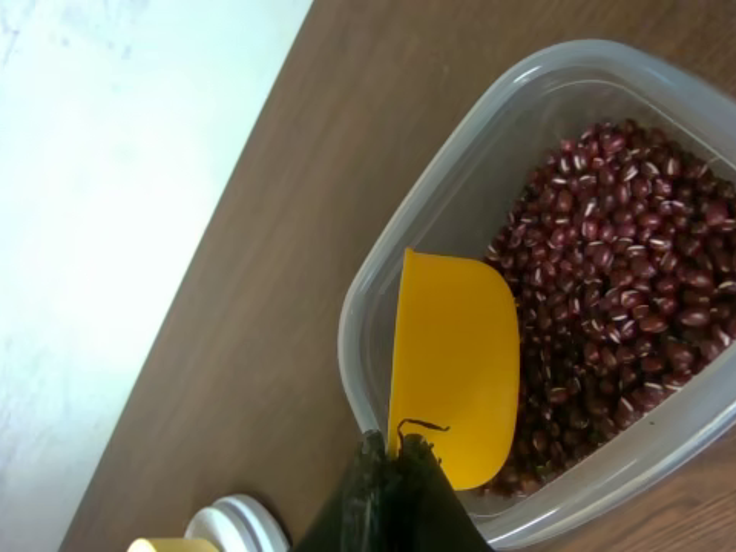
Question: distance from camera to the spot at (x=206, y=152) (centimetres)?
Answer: 47.4 centimetres from the camera.

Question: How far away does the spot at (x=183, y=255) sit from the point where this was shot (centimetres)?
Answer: The camera is 55.5 centimetres from the spot at (x=183, y=255).

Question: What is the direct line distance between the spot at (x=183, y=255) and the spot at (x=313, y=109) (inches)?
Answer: Best guess: 9.9 inches.

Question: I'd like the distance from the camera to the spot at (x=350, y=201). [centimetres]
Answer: That's 34.9 centimetres.

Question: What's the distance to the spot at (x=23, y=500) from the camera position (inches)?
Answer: 31.2 inches or so.

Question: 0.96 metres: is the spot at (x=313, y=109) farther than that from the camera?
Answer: No.

